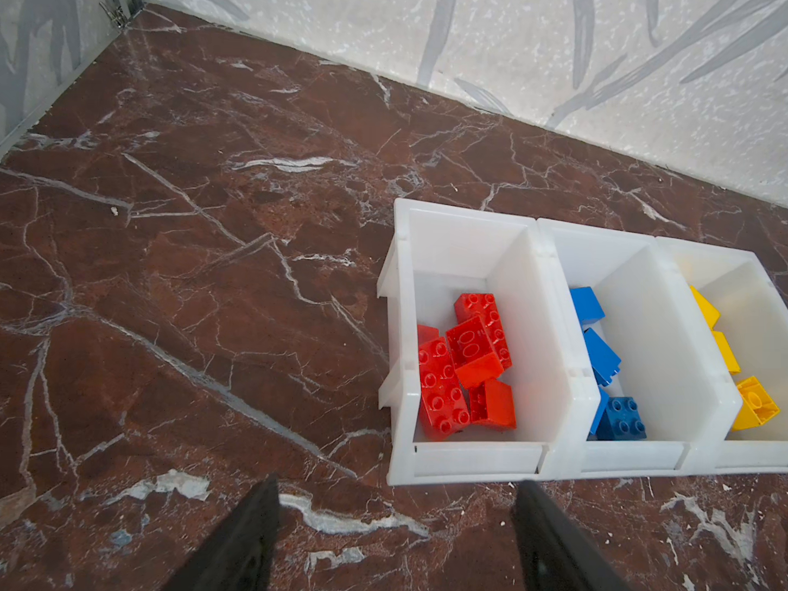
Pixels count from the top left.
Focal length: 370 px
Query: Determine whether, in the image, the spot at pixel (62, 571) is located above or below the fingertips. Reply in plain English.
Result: The spot at pixel (62, 571) appears below the fingertips in the image.
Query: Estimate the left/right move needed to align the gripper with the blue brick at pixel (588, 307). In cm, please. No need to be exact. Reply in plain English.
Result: To be in line with the blue brick at pixel (588, 307), the fingertips should slide 19 centimetres to the right.
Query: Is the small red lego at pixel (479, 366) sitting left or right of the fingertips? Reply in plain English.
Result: Measured against the claw, the small red lego at pixel (479, 366) lies right.
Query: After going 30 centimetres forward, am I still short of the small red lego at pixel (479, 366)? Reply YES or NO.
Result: NO
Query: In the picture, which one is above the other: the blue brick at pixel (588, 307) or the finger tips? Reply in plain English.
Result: In the picture, the blue brick at pixel (588, 307) is above the finger tips.
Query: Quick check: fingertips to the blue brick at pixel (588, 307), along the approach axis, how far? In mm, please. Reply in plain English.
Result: The along-axis distance from the fingertips to the blue brick at pixel (588, 307) works out to 248 millimetres.
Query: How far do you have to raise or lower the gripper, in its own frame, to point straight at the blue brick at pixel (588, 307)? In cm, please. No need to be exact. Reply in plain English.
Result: The up/down move of the end effector in its own frame that lines it up with the blue brick at pixel (588, 307) is 8 centimetres down.
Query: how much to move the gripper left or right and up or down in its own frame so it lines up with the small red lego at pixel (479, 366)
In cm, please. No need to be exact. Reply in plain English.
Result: In the gripper's frame, pointing the fingers straight at the small red lego at pixel (479, 366) calls for a shift of 6 centimetres to the right and 7 centimetres down.
